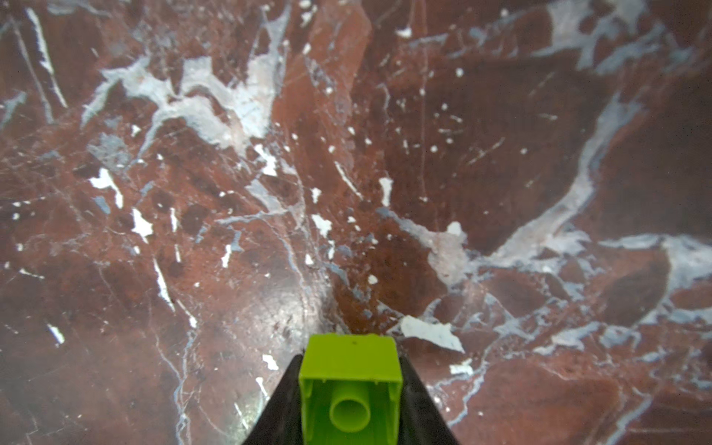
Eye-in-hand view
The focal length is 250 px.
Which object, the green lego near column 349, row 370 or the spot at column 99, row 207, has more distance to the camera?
The spot at column 99, row 207
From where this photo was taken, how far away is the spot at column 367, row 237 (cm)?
10 cm
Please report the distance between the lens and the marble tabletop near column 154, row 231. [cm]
11 cm
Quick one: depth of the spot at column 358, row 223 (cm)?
10 cm
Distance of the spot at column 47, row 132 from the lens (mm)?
109 mm
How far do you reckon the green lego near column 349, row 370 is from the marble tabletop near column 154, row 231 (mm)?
101 mm
